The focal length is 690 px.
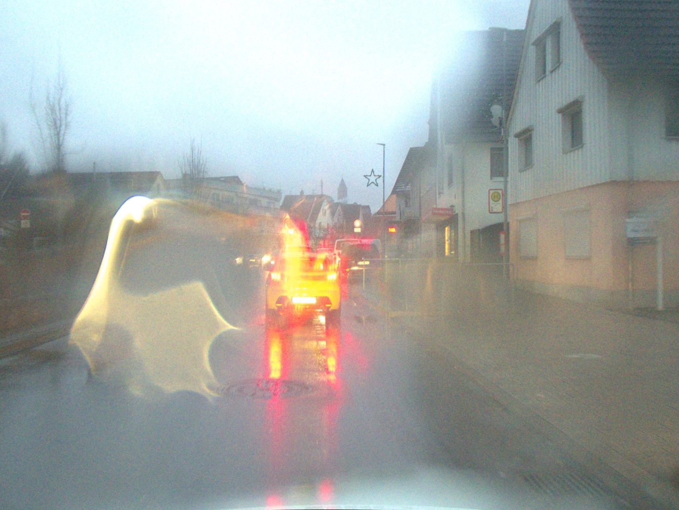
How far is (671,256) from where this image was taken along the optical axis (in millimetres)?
16160

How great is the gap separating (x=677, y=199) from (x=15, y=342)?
47.0 feet

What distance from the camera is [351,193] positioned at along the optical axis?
5815cm

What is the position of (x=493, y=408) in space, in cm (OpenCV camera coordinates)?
(154, 146, 690)

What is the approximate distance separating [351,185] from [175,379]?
167 ft

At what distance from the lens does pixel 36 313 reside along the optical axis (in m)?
13.0

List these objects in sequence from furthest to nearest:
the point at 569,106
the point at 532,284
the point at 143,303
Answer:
1. the point at 532,284
2. the point at 143,303
3. the point at 569,106

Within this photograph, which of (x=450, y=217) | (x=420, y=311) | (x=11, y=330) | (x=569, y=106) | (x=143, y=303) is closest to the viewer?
(x=11, y=330)

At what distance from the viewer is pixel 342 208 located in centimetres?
5838

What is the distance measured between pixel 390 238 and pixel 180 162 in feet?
69.4

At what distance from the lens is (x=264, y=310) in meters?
14.5

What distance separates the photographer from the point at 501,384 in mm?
7863

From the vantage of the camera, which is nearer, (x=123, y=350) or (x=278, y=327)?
(x=123, y=350)

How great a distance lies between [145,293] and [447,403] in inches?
706

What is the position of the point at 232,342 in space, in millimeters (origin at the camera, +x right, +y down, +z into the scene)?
(-1793, 1385, 11409)

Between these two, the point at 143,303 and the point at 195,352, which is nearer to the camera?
the point at 195,352

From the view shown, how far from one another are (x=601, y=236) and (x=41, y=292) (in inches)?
511

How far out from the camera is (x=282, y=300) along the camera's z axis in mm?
14661

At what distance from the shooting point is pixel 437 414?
653 centimetres

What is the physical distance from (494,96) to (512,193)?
10.4 ft

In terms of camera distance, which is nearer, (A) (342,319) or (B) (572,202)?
(A) (342,319)

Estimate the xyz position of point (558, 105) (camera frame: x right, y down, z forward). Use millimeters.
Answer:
(6076, -3966, 19161)

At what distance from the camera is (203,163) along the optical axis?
4337cm
